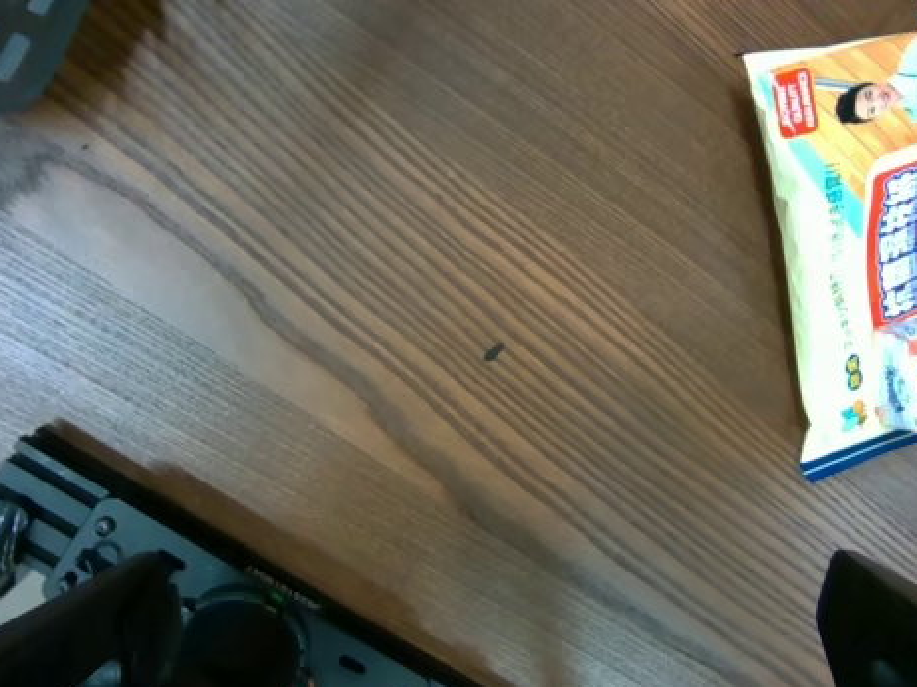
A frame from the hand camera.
Which way is the packet near <870, 106> from the fingertips, left or right, and how far?
Answer:
Right: 16.7 centimeters
Find how much the packet near <870, 106> is above or below the end effector axis, per the wrist camera.
Answer:
Up: 4.8 centimeters
How far must you still advance to be level with the packet near <870, 106>?
Answer:
23.7 centimeters
